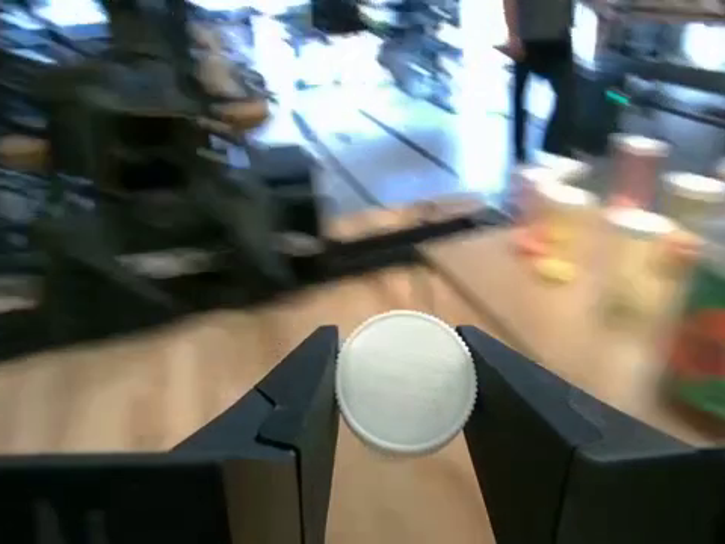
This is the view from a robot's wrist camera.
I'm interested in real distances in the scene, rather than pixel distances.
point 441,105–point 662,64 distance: 1.813m
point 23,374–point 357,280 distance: 0.382m
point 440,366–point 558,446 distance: 0.027m
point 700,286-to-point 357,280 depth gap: 0.425m
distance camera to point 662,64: 3.099m
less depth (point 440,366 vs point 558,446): Point 558,446
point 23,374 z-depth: 0.514m
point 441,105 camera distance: 4.440m
